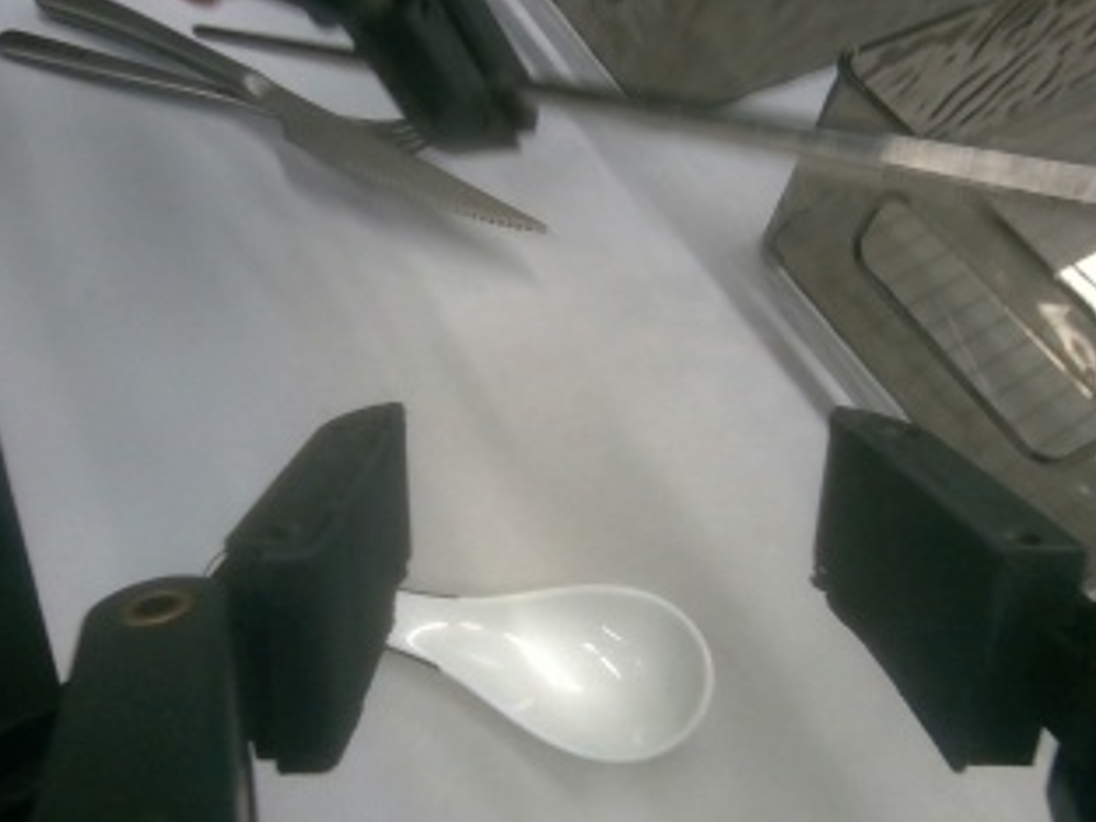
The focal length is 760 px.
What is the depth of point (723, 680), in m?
0.20
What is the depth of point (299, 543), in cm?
7.1
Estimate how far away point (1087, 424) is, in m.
0.18
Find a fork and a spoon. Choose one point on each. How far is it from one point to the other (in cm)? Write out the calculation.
Fork: at (36, 50), depth ~ 29.1 cm
Spoon: at (586, 659), depth ~ 19.3 cm
Gap across the image ~ 28.8 cm
Depth gap = 29.1 - 19.3 = 9.8 cm
Straight-line distance = sqrt(gap across the image**2 + depth gap**2) = sqrt(28.8**2 + 9.8**2) = 30.4 cm
